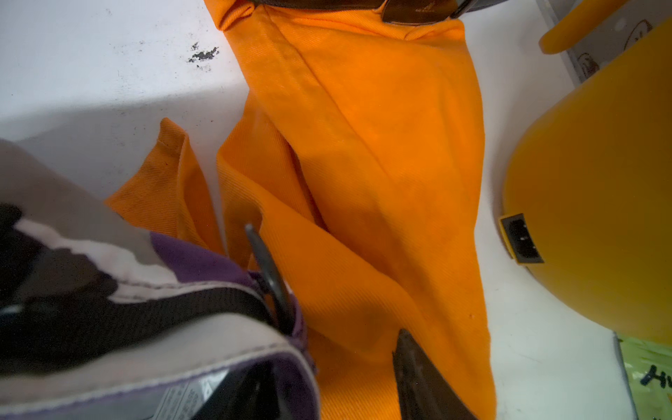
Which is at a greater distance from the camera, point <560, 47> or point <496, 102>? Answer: point <496, 102>
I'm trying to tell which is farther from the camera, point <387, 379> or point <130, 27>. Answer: point <130, 27>
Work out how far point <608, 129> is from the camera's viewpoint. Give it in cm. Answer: 11 centimeters
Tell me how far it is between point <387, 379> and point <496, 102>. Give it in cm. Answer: 22 centimeters
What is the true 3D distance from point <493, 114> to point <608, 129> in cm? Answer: 11 centimeters
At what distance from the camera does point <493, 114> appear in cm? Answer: 21 centimeters
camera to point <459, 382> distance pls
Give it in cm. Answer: 11 centimeters
